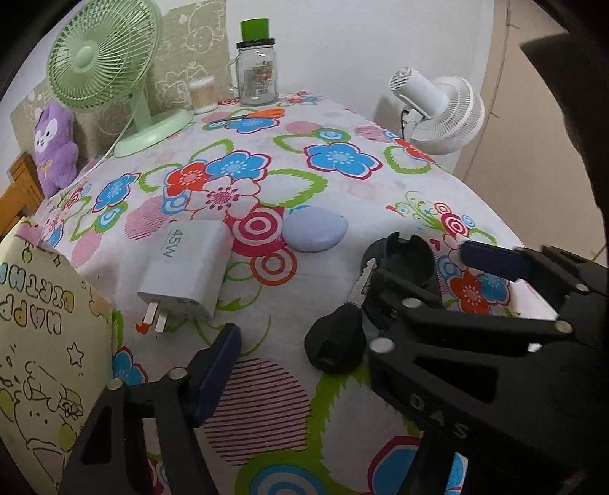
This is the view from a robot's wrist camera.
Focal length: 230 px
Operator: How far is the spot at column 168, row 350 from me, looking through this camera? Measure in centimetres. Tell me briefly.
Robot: Somewhere near 11.4 centimeters.
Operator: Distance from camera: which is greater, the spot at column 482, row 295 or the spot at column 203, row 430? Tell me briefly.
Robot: The spot at column 482, row 295, by depth.
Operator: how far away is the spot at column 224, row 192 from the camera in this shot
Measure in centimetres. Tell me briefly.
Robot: Roughly 19.5 centimeters from the viewpoint.
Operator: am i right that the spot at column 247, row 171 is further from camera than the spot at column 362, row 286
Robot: Yes
